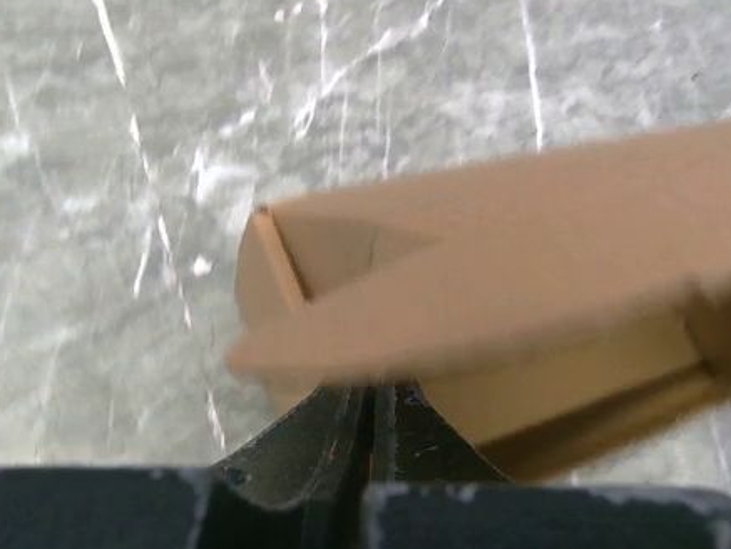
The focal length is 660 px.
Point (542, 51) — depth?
32.8cm

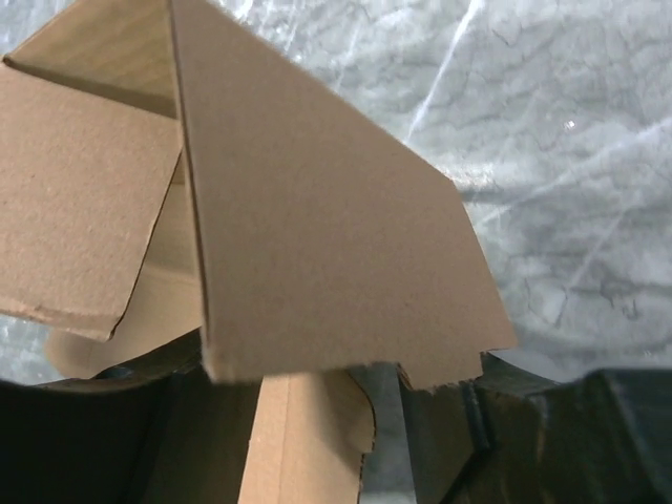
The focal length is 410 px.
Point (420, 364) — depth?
8.0cm

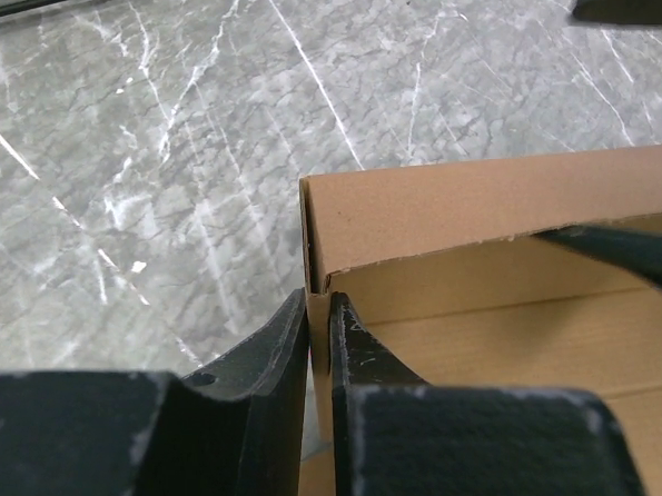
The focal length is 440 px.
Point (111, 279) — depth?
21.4cm

